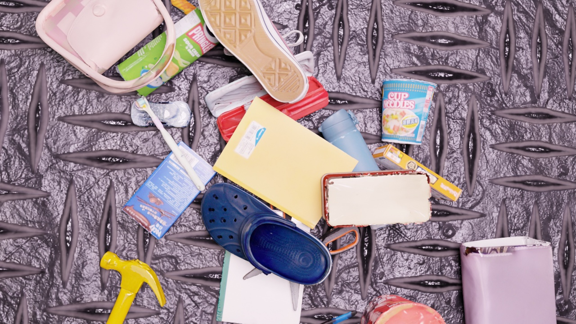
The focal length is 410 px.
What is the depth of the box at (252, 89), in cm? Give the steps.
Edge pixels: (218, 129), (322, 84)
Actual size parallel to the image plane ≈ 19.5 cm
Apparent size = √((322 − 218)² + (129 − 84)²) = 113 px
Depth = focal length × actual size / apparent size = 410 × 19.5 / 113 = 70.8 cm
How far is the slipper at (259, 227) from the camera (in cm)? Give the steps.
Edge pixels: (202, 198), (324, 278)
Actual size parallel to the image plane ≈ 24.3 cm
Apparent size = √((324 − 202)² + (278 − 198)²) = 146 px
Depth = focal length × actual size / apparent size = 410 × 24.3 / 146 = 68.2 cm
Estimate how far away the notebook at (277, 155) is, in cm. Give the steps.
Edge pixels: (221, 151), (322, 216)
Actual size parallel to the image plane ≈ 20.3 cm
Apparent size = √((322 − 221)² + (216 − 151)²) = 120 px
Depth = focal length × actual size / apparent size = 410 × 20.3 / 120 = 69.4 cm
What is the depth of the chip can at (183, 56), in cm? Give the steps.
Edge pixels: (124, 80), (204, 21)
Actual size parallel to the image plane ≈ 17.0 cm
Apparent size = √((204 − 124)² + (80 − 21)²) = 99 px
Depth = focal length × actual size / apparent size = 410 × 17.0 / 99 = 70.4 cm
